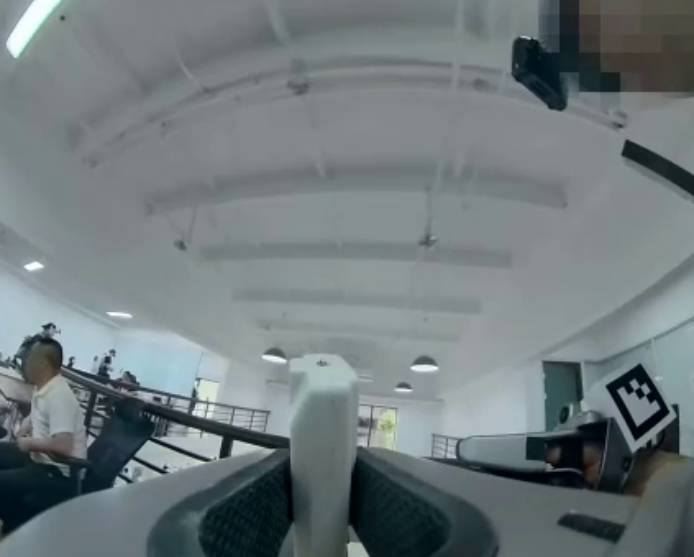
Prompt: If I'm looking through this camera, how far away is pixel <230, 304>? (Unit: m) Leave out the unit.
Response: 6.08

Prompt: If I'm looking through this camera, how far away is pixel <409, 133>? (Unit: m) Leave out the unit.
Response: 2.46

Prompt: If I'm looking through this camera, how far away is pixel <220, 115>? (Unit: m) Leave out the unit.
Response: 2.09

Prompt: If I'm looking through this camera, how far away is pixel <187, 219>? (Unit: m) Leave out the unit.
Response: 3.66

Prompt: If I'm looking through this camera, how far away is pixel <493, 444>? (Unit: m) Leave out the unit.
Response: 0.17

